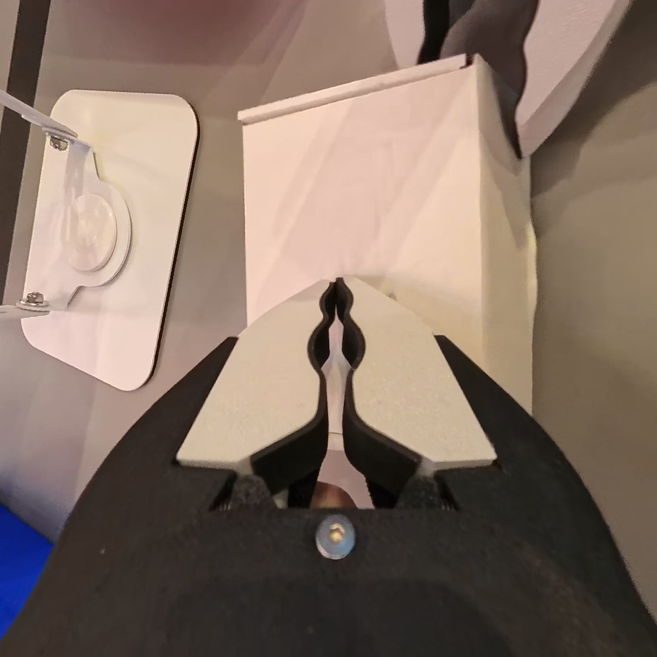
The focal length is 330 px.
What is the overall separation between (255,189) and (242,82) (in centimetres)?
11.8

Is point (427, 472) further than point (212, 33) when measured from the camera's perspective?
No

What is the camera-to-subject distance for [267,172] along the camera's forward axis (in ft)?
0.50

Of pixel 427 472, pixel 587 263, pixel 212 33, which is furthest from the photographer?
pixel 212 33

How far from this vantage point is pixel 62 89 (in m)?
0.28

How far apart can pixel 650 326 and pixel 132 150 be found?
0.34 meters

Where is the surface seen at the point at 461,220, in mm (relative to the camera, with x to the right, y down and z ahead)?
(51, -42, 121)

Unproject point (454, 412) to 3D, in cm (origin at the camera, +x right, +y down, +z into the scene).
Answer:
(2.8, 1.8, 7.3)

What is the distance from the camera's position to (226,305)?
0.23m

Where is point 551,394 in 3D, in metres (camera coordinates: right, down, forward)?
(0.110, 0.032, 0.160)

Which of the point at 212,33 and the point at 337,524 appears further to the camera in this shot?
the point at 212,33

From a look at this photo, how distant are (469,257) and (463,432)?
75 millimetres

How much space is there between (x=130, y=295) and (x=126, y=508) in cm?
24.1

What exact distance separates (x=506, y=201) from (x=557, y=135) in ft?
0.19

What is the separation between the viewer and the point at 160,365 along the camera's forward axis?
256 millimetres

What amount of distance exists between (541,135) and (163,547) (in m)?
0.17

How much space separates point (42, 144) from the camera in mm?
295

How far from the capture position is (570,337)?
0.15 meters

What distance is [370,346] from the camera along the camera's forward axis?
91mm

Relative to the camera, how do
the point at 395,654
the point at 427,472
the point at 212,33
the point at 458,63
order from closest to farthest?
1. the point at 395,654
2. the point at 427,472
3. the point at 458,63
4. the point at 212,33

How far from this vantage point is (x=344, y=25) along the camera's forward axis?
18.5cm

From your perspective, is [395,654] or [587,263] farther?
[587,263]

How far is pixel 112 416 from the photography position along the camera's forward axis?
0.28 metres
